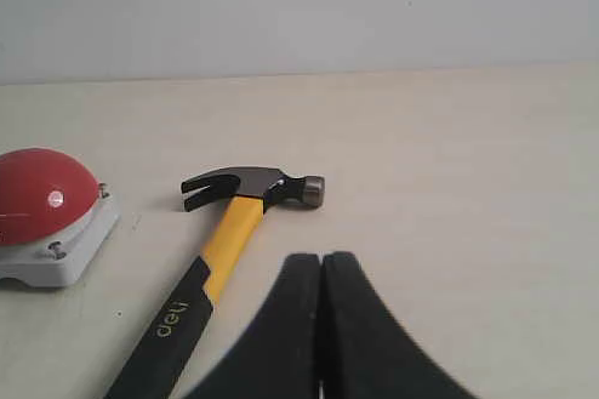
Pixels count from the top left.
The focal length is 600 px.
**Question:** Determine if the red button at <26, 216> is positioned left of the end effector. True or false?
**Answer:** True

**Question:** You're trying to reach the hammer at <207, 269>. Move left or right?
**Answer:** Left

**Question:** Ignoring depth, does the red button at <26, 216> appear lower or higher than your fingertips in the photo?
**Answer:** Higher

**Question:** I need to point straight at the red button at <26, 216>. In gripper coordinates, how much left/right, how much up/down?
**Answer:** Left 186 mm, down 114 mm

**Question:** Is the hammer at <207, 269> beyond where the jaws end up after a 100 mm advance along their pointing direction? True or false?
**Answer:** True

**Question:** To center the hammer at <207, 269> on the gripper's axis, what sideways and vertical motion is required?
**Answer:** Left 67 mm, down 143 mm

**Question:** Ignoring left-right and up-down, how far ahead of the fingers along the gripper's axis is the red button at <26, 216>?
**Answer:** Approx. 249 mm

